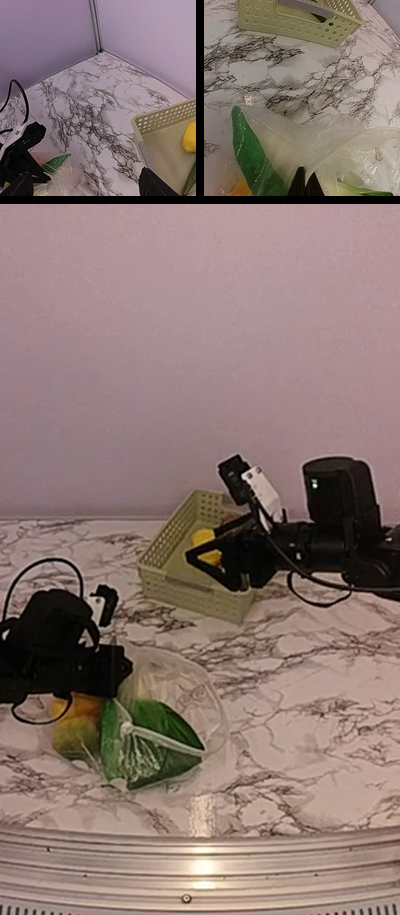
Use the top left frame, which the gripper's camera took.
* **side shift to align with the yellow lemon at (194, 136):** 256 mm right
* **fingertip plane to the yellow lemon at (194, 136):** 157 mm
